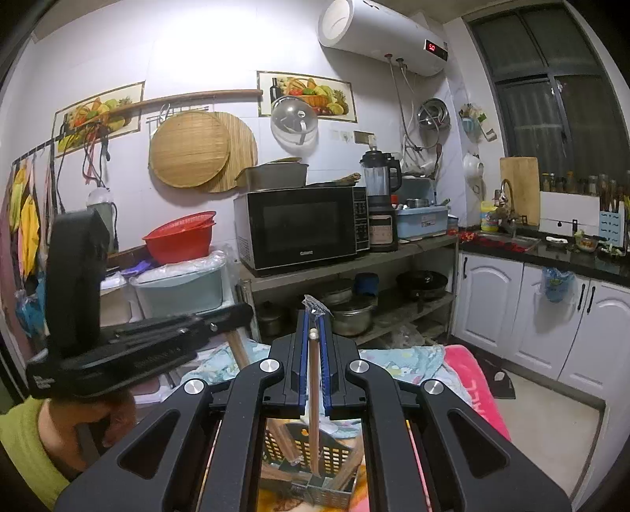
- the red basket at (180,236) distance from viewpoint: 69 centimetres.
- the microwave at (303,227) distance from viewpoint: 82 centimetres.
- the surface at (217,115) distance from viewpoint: 92 centimetres.
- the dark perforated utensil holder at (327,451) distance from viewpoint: 28 centimetres.
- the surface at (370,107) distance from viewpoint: 127 centimetres.
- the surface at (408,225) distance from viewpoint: 111 centimetres.
